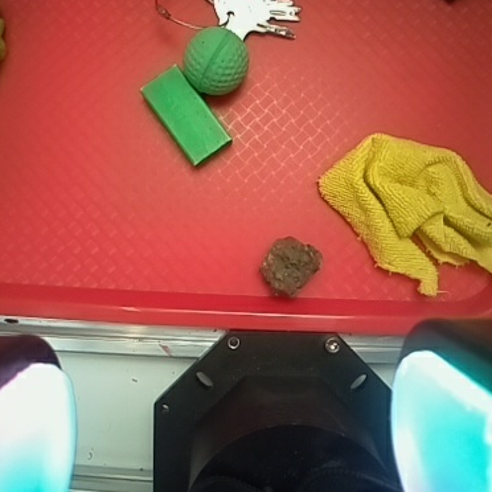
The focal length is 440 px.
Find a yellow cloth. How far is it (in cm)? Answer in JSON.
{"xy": [421, 206], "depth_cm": 25.5}
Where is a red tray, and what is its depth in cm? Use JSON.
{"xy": [212, 302], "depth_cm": 27.0}
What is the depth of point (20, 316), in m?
0.272
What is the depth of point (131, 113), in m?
0.290
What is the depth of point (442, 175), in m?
0.264
